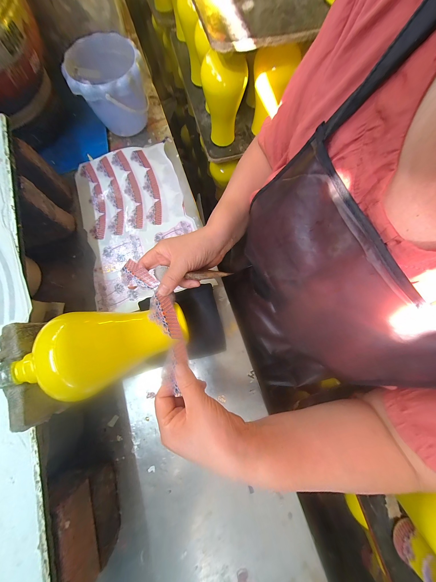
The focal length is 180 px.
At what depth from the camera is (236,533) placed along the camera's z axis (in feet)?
1.006

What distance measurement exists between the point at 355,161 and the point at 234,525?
0.533 metres

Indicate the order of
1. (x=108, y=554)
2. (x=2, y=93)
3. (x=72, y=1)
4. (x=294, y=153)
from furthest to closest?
(x=72, y=1), (x=2, y=93), (x=108, y=554), (x=294, y=153)

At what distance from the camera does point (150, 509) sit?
0.316 m

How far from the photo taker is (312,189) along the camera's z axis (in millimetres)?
178

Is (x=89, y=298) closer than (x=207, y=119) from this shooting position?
Yes

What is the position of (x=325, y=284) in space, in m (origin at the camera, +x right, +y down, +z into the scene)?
(0.111, -0.007, 0.191)

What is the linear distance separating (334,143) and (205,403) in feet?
0.948

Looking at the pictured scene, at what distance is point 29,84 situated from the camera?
349 millimetres

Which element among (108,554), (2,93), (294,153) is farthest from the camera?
(2,93)

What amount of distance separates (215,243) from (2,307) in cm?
30.1

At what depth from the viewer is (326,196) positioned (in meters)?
0.173

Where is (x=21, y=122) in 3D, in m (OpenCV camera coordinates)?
(-0.421, -0.361, 0.396)

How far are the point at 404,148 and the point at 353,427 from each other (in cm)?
28.8

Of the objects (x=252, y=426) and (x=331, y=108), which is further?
(x=252, y=426)

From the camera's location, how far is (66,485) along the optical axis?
28.9 cm

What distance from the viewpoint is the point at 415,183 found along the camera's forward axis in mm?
136

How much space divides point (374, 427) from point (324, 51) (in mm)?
399

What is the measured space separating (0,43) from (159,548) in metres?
0.845

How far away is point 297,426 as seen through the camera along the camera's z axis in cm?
23.3

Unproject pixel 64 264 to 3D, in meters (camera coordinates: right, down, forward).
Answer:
(-0.332, -0.056, 0.399)

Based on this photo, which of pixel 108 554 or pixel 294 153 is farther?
pixel 108 554

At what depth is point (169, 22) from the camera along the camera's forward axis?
0.842 metres
